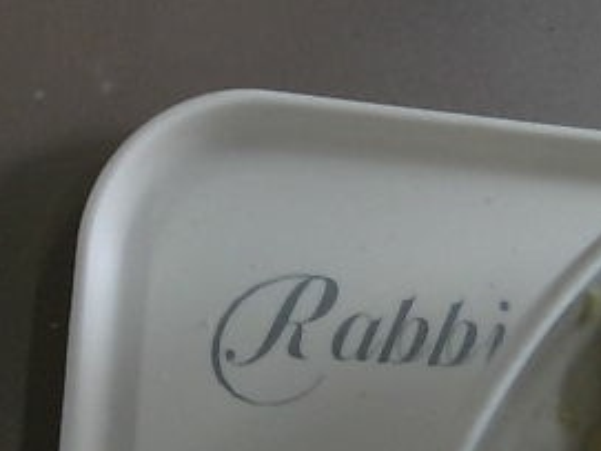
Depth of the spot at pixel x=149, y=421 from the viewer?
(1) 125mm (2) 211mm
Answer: (2) 211mm
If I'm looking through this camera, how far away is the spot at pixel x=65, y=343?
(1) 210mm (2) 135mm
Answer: (1) 210mm
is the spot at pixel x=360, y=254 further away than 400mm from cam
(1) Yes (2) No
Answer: (2) No
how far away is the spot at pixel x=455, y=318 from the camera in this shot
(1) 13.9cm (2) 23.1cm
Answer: (2) 23.1cm
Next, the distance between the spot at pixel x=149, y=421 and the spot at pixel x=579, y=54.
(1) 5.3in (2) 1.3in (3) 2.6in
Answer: (1) 5.3in
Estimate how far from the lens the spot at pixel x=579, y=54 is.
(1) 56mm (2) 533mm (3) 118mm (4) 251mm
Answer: (4) 251mm
